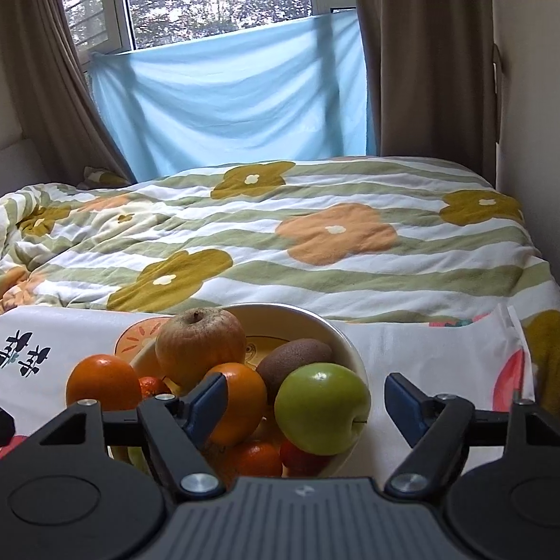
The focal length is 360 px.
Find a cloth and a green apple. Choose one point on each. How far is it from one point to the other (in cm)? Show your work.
Cloth: at (427, 51), depth: about 100.2 cm
Green apple: at (323, 401), depth: about 18.7 cm
Difference in the image plane: about 102.3 cm
Depth difference = 100.2 - 18.7 = 81.5 cm
Straight-line distance = sqrt(difference in the image plane^2 + depth difference^2) = sqrt(102.3^2 + 81.5^2) = 130.8 cm
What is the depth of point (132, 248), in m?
0.934
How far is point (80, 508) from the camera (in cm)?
4.3
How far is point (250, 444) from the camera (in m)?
0.211
